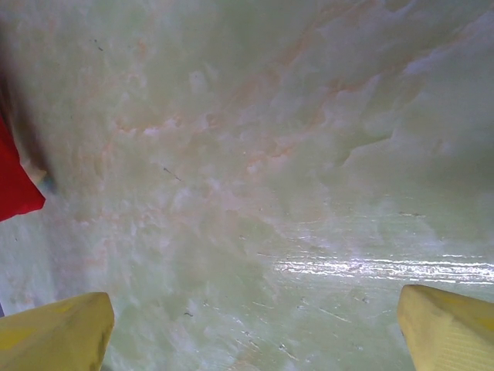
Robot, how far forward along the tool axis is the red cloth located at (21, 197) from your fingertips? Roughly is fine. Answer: 20 centimeters
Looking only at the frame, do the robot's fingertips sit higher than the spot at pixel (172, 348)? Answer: yes
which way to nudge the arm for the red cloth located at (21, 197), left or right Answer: left
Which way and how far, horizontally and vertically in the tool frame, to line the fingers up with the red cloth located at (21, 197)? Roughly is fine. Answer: 23 centimeters left / 6 centimeters down
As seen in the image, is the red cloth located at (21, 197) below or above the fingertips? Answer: above
